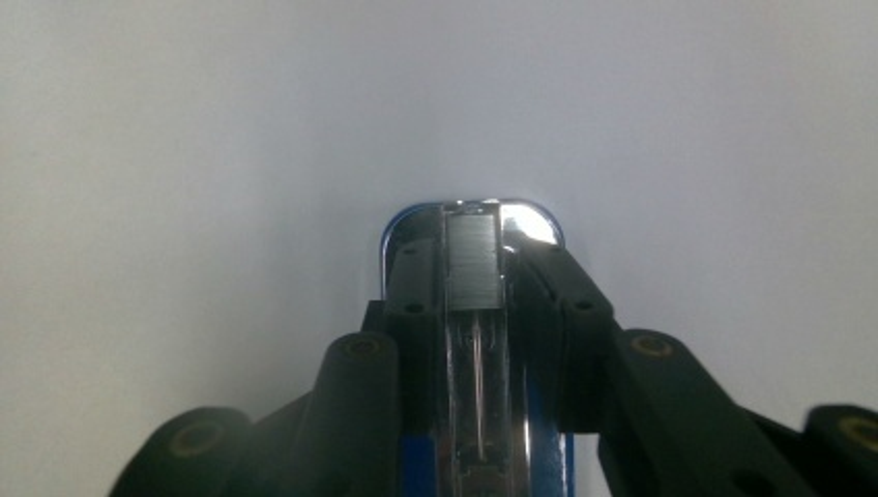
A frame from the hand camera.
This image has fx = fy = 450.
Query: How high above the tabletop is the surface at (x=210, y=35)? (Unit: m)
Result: Its height is 0.000 metres.
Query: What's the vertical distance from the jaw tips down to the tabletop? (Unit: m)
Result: I'd estimate 0.034 metres.
